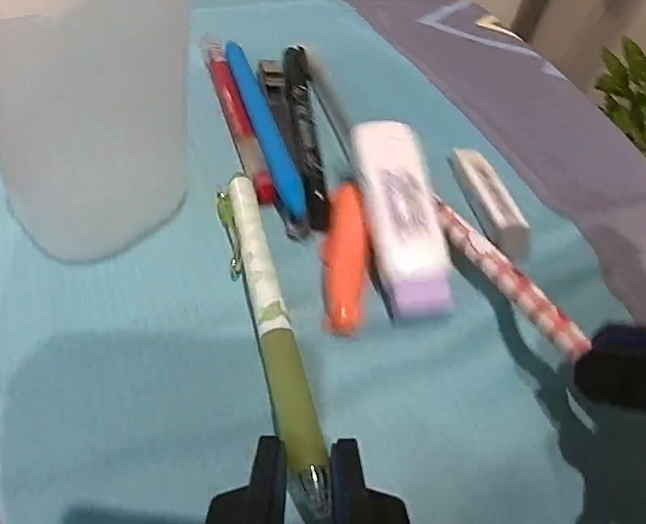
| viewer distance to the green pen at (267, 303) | 6.1 inches |
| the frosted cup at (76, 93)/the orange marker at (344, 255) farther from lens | the orange marker |
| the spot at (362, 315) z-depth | 6.6 inches |
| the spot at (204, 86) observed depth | 9.6 inches |
